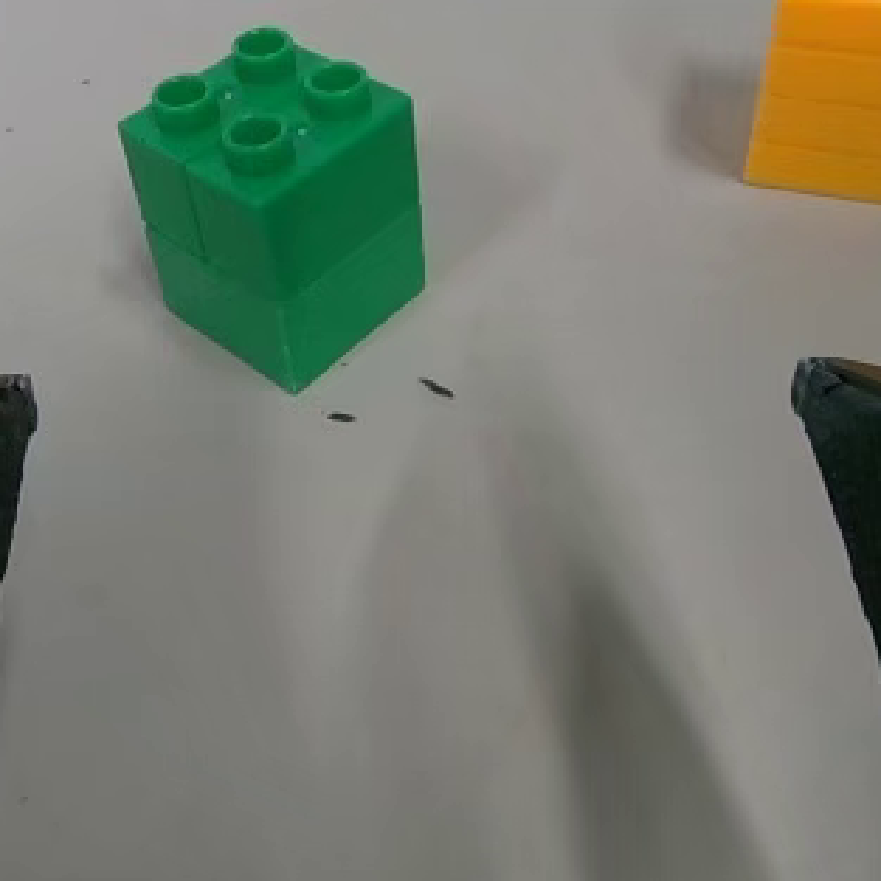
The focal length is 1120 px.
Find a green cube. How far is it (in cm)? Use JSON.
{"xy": [265, 204], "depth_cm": 13.8}
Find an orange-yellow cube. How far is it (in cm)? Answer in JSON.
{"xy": [876, 43], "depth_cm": 16.1}
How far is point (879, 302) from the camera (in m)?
0.17
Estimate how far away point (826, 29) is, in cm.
16.3
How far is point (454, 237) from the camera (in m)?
0.18
